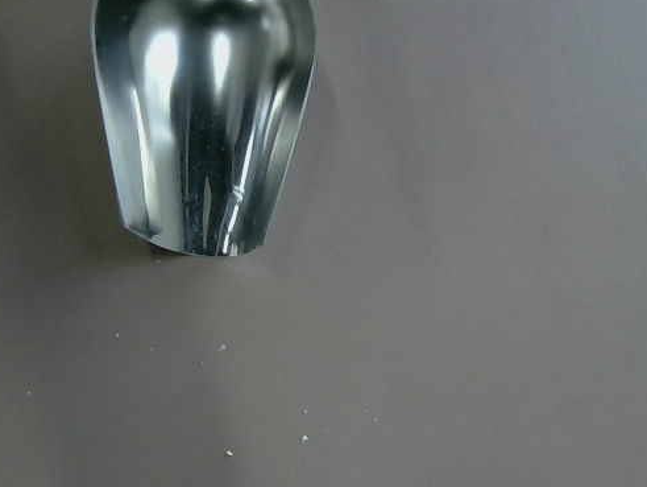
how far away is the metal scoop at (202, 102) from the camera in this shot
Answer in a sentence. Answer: The metal scoop at (202, 102) appears at a camera distance of 284 mm.
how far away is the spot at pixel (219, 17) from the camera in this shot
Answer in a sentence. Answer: The spot at pixel (219, 17) appears at a camera distance of 279 mm.
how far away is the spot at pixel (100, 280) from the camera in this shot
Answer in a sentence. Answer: The spot at pixel (100, 280) appears at a camera distance of 311 mm.
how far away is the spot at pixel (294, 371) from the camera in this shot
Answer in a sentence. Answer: The spot at pixel (294, 371) appears at a camera distance of 311 mm.
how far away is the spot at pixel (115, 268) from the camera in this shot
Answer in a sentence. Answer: The spot at pixel (115, 268) appears at a camera distance of 311 mm.
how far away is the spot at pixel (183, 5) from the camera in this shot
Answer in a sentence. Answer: The spot at pixel (183, 5) appears at a camera distance of 276 mm.
